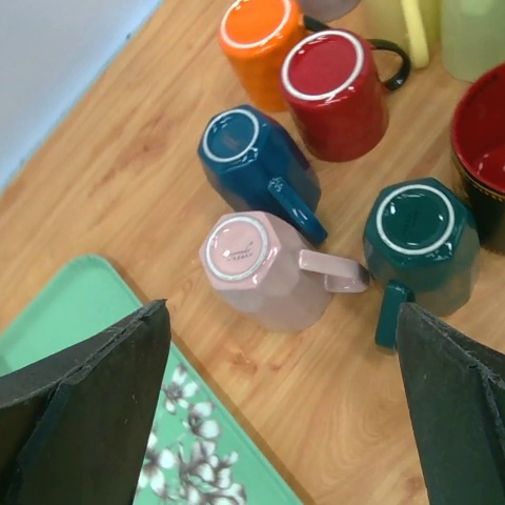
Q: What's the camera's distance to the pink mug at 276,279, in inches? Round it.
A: 12 in
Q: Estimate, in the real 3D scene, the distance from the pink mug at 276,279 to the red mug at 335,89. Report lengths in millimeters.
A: 164 mm
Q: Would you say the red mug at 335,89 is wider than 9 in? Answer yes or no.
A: no
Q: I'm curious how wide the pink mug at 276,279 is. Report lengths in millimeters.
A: 69 mm
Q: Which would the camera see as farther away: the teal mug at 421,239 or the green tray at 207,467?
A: the green tray
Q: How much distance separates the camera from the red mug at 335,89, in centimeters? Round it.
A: 36 cm
